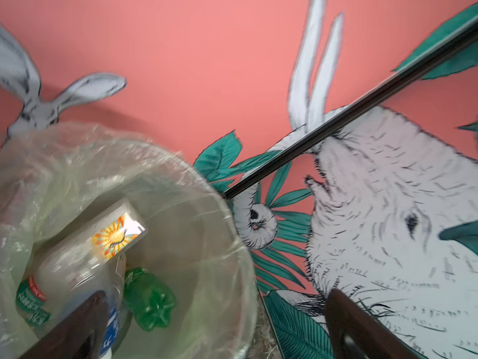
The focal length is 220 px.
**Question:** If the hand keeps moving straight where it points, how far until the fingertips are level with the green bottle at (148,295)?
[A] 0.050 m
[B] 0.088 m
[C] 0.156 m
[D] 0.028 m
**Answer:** C

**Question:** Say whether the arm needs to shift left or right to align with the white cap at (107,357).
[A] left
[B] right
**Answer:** A

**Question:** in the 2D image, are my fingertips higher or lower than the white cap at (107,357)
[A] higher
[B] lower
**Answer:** A

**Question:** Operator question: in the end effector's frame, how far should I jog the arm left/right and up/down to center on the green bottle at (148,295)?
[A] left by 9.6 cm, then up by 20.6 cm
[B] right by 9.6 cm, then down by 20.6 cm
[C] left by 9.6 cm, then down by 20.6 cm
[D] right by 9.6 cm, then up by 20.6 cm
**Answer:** C

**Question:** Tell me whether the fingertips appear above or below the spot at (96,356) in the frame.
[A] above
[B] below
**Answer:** A

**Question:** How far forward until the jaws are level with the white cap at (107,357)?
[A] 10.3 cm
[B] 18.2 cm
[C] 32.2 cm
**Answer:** A

